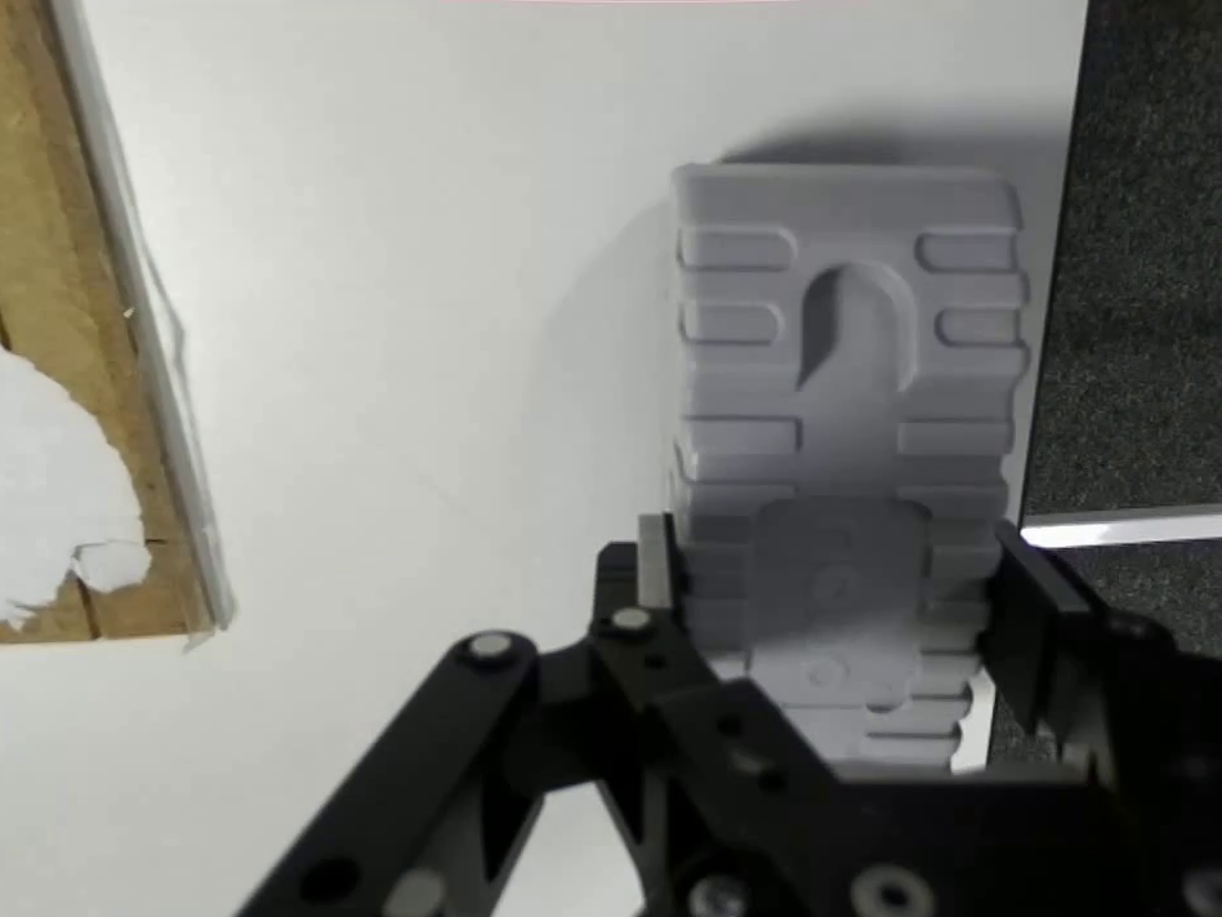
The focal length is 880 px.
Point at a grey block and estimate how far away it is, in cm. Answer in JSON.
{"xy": [851, 285], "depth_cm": 14.1}
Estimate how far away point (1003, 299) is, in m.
0.140
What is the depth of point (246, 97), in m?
0.170
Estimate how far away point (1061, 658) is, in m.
0.131
